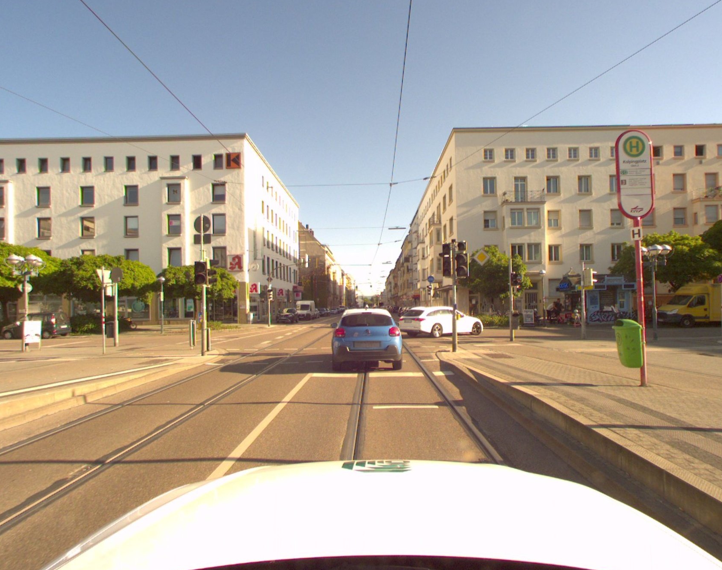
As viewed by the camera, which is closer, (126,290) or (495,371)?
(495,371)

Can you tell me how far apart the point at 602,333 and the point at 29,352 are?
2685 cm

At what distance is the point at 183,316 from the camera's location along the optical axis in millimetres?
39514

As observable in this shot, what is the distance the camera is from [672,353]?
39.3 feet

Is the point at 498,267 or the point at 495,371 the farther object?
the point at 498,267

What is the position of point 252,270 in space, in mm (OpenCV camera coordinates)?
(-10733, -1307, 41603)

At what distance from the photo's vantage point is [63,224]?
133 ft

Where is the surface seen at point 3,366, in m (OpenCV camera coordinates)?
(-10.42, 2.38, 12.31)

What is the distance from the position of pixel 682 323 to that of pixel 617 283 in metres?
4.41

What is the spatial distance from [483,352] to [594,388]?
23.5 ft

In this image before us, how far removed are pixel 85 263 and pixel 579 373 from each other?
3168 centimetres

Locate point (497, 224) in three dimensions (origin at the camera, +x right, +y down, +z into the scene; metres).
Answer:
(12.88, -5.54, 39.11)

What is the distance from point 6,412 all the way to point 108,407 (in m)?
1.26

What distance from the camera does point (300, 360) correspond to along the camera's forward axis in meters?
12.1

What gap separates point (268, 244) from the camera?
48.9 m

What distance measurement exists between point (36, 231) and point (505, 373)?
47.4 metres

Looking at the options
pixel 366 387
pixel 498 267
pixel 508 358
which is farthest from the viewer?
pixel 498 267

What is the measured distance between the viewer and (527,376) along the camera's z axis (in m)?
7.25

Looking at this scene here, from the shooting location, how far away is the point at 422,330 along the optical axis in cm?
1936

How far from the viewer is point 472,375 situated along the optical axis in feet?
26.3

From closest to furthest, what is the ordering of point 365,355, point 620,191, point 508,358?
point 620,191 → point 365,355 → point 508,358

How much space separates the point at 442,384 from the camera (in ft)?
26.1

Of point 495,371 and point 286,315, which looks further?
point 286,315
